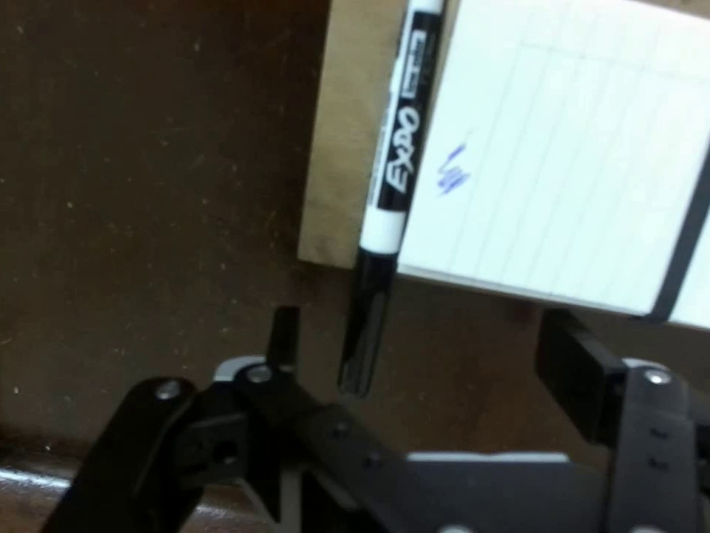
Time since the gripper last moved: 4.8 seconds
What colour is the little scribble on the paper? The scribble is bluish purple.
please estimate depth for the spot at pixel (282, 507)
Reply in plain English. Approximately 10.1cm.
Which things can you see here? Expo marker, lined notepad, black strap, gripper, dark brown surface
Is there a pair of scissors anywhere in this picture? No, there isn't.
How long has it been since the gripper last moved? 4.8 seconds
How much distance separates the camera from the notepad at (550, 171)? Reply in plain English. Somewhere near 14.0cm.
